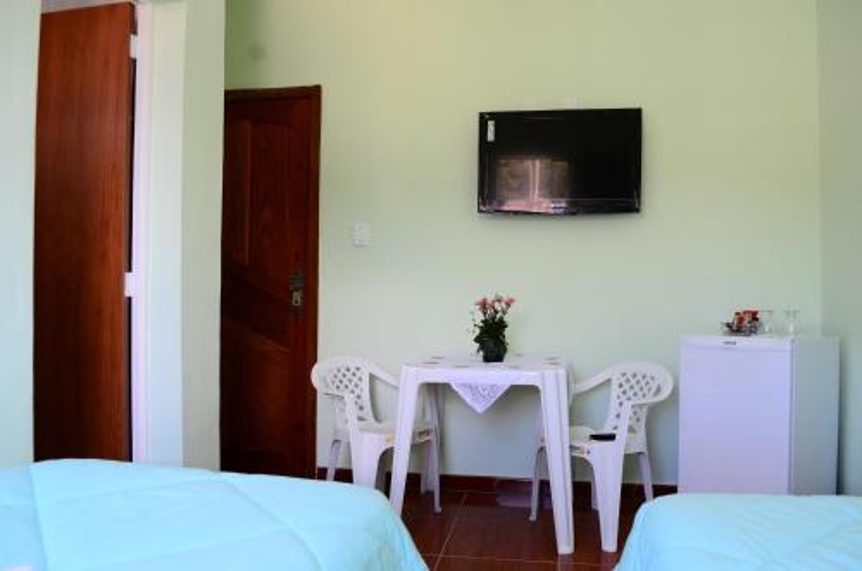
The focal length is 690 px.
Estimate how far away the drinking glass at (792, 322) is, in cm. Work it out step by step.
Edges: (792, 309), (791, 335)
Physical size ~ 11.8 cm
Apparent size = sqrt((792 - 791)**2 + (335 - 309)**2) = 26 px
Distance = focal length * physical size / apparent size = 690 * 11.8 / 26 = 313.2 cm
